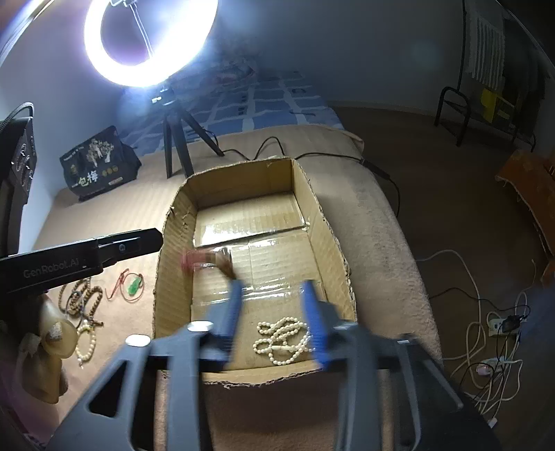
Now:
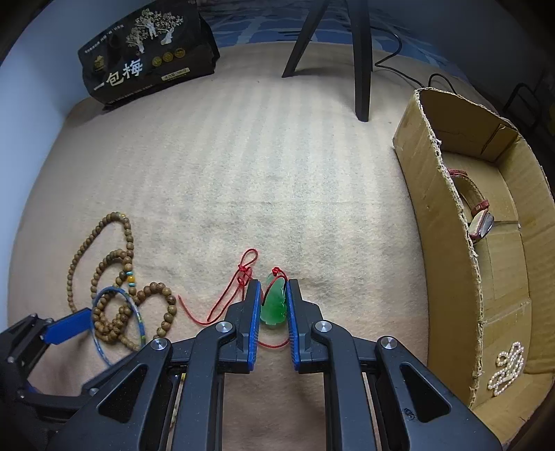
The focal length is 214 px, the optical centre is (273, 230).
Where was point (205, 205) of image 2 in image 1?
hidden
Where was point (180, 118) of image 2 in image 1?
[115, 211]
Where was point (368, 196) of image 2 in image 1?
hidden
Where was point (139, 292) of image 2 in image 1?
[90, 291]
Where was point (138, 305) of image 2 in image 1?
[89, 297]
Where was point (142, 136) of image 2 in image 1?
[98, 222]
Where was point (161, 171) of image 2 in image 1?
hidden
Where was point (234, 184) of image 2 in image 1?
hidden
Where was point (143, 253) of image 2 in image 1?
[94, 275]
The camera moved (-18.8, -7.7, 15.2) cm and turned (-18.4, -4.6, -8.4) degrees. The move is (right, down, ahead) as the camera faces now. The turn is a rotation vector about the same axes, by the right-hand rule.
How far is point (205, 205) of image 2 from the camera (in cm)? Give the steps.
In image 1: hidden, so can't triangulate
Estimated depth ≈ 15.6 cm
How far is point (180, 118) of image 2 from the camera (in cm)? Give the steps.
In image 1: (115, 211)
Lens distortion: too large to triangulate
Estimated depth ≈ 20.6 cm
